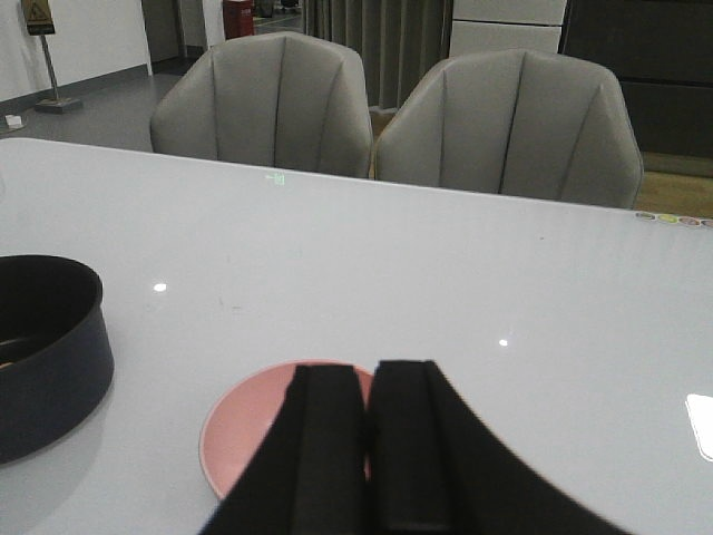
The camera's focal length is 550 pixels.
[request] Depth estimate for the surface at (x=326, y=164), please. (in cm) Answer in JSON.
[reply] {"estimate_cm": 116.0}
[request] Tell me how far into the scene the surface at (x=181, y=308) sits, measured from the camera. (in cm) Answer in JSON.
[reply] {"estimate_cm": 56.9}
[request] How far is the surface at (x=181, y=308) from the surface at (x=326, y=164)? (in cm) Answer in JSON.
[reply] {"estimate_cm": 65.2}
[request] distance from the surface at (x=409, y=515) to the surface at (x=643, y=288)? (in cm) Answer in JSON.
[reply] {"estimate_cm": 62.6}
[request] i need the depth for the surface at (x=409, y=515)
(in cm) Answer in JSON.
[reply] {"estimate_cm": 7.9}
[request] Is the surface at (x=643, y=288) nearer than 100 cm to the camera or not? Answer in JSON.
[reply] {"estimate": true}
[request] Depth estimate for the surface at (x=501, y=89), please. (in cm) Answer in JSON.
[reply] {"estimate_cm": 109.2}
